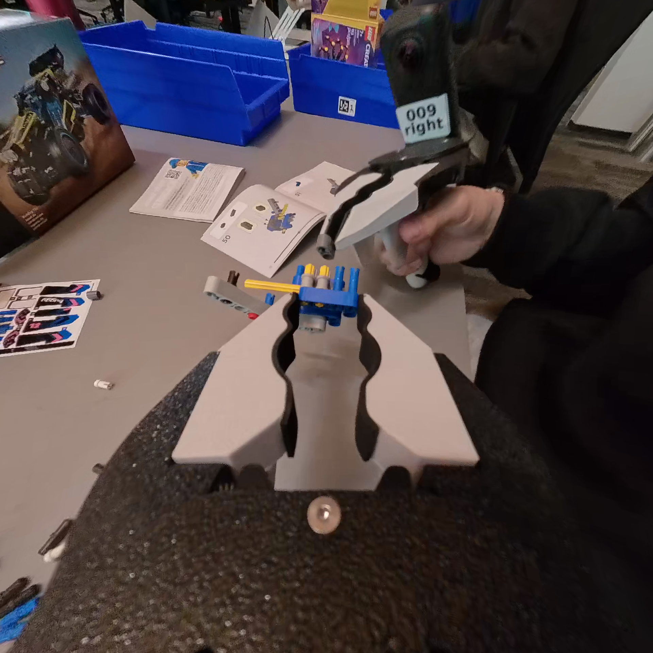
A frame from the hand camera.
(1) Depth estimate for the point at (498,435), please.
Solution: Roughly 6.8 cm from the viewpoint.
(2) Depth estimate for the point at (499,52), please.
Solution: Roughly 70.1 cm from the viewpoint.
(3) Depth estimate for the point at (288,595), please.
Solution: Roughly 4.1 cm from the viewpoint.
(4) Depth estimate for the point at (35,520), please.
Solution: Roughly 15.6 cm from the viewpoint.
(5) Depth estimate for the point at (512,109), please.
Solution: Roughly 77.9 cm from the viewpoint.
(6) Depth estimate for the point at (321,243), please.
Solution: Roughly 15.7 cm from the viewpoint.
